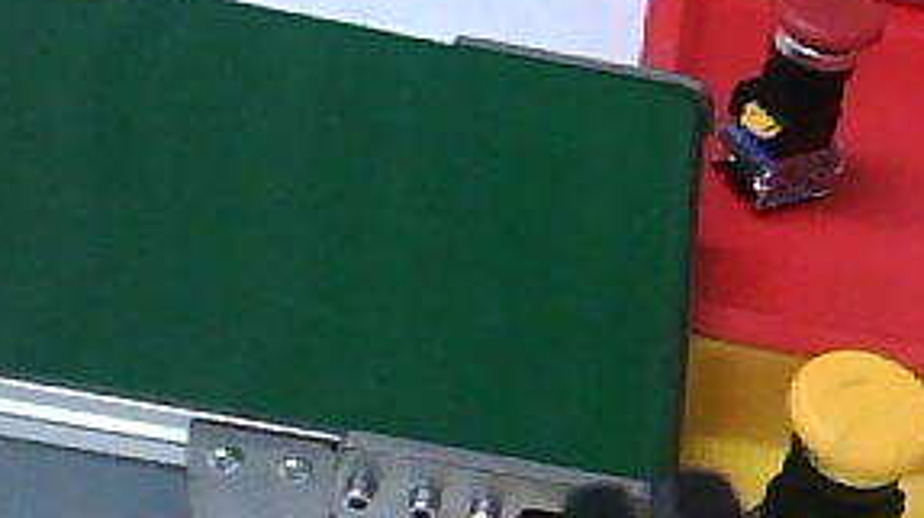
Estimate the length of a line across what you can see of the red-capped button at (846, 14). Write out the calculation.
Physical size: about 3.4 cm
Edges: (780, 14), (883, 14)
Size in the image = 883 - 780 = 103 px
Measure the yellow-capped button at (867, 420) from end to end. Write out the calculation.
Physical size: about 3.6 cm
Edges: (825, 354), (901, 474)
Size in the image = sqrt((901 - 825)^2 + (474 - 354)^2) = 142 px
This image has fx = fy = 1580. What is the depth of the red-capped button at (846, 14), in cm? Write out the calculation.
Distance = focal length * physical size / size in the image = 1580 * 3.4 / 103 = 52.2 cm
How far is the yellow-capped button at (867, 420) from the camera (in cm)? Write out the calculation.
Distance = focal length * physical size / size in the image = 1580 * 3.6 / 142 = 40.1 cm
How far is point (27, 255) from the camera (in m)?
0.376
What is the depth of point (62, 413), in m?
0.355
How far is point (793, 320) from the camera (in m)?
0.464
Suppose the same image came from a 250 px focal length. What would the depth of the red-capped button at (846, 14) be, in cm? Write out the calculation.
Distance = focal length * physical size / size in the image = 250 * 3.4 / 103 = 8.3 cm
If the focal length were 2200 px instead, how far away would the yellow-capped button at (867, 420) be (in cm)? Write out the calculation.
Distance = focal length * physical size / size in the image = 2200 * 3.6 / 142 = 55.8 cm
